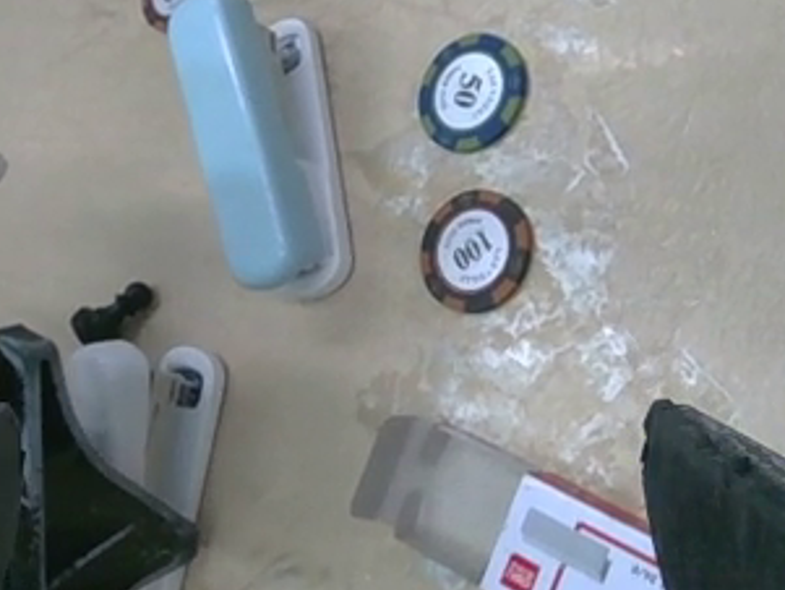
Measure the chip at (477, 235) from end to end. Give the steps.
True size: about 3.9 cm
Opposite edges: (477, 191), (477, 311)
Apparent size = 311 - 191 = 120 px
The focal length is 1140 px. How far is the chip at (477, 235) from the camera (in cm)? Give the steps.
Distance from the camera = focal length * true size / apparent size = 1140 * 3.9 / 120 = 37.0 cm
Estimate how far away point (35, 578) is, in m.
0.331
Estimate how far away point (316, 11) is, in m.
0.424
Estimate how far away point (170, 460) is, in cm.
42.7
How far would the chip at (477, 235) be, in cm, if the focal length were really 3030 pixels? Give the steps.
Distance from the camera = focal length * true size / apparent size = 3030 * 3.9 / 120 = 98.5 cm
